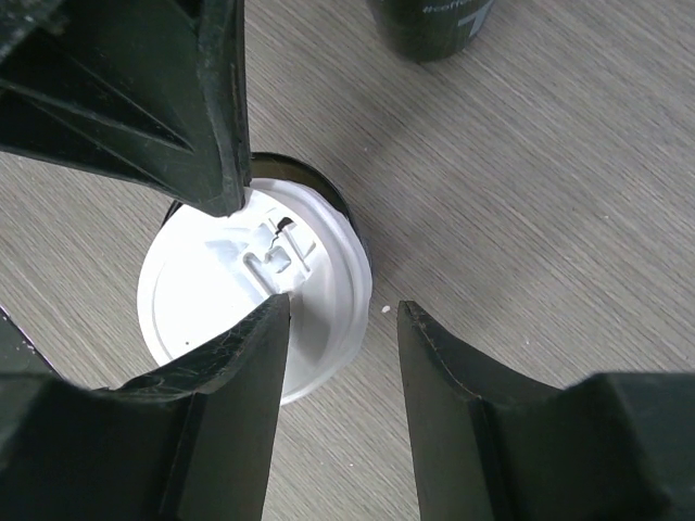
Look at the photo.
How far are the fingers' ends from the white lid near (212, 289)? 2.0 in
